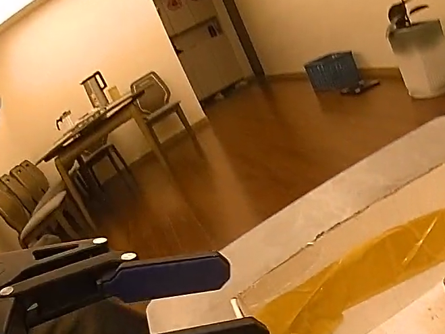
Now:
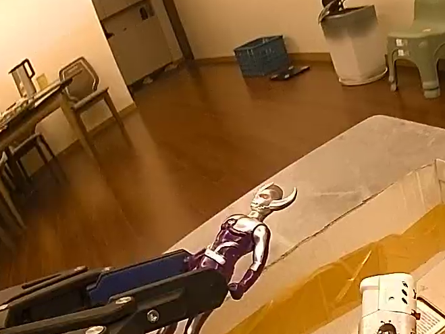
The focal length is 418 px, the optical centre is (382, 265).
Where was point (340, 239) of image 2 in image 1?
[408, 205]
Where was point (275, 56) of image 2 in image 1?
[345, 71]
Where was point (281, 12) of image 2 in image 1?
[349, 28]
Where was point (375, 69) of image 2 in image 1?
[443, 82]
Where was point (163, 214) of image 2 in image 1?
[235, 220]
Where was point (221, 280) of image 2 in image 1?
moved
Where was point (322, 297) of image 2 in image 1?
[390, 259]
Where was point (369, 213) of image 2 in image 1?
[435, 182]
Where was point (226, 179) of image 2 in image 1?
[299, 187]
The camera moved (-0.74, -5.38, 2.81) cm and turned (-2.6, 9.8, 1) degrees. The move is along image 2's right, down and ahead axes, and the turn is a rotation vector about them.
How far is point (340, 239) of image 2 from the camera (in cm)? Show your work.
Same point in image 1: (408, 205)
Lens distortion: small
With the camera's turn undone = (408, 205) rotated by (2.6, -9.8, -1) degrees = (335, 185)
Shift in y = 185 - 239 = -54 px
Pixels from centre = 185 - 265 = -80 px
Depth = (focal length * move down - pixels from centre * move ahead) / shift = (418 * (-5.38) - (-80) * 2.81) / (-54) = (-2248.84 - (-224.8)) / (-54) = -2024.04 / (-54) = 37.5 cm
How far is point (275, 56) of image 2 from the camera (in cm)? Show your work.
Same point in image 1: (345, 71)
Lens distortion: too large to triangulate
Depth by eye: about 319.4 cm
